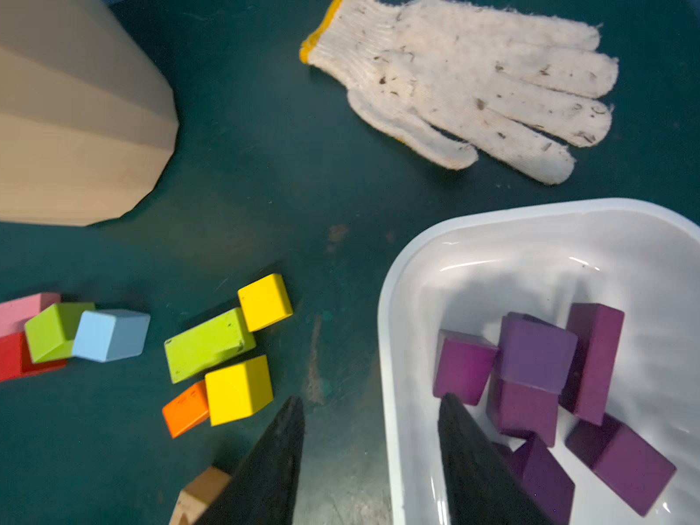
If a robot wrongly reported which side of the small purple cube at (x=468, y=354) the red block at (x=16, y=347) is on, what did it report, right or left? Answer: right
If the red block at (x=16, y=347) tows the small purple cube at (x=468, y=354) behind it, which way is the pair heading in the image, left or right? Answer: left
